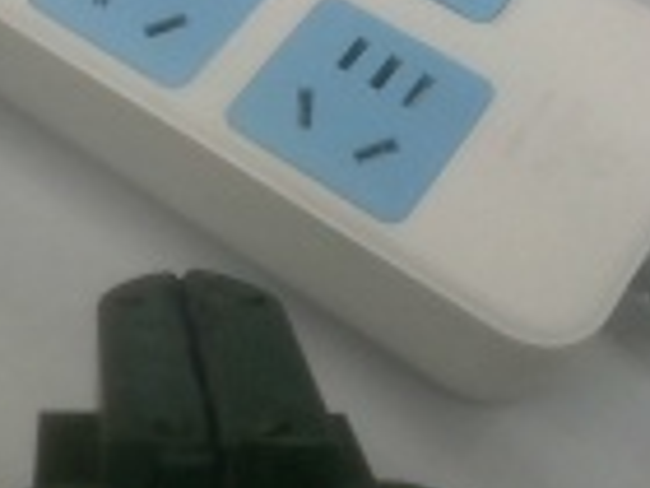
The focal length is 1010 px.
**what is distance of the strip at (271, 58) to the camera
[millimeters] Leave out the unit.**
176

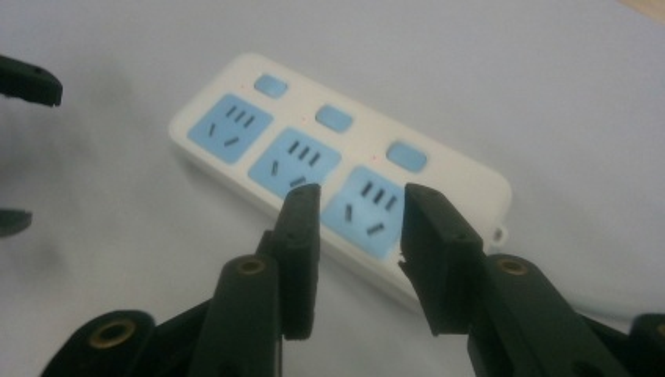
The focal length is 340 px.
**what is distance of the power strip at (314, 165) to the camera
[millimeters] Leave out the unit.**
163

